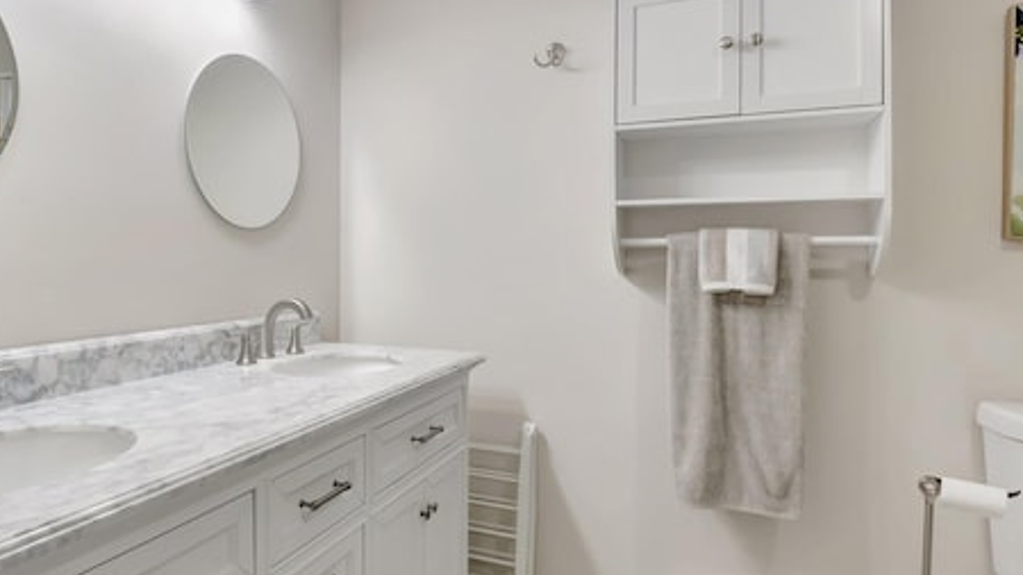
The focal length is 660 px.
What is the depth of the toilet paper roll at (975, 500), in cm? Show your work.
Edge pixels: (939, 490), (1008, 506)
Actual size ~ 14.7 cm
Size in the image = sqrt((1008 - 939)**2 + (506 - 490)**2) = 71 px
Distance from the camera = focal length * actual size / size in the image = 660 * 14.7 / 71 = 136.6 cm
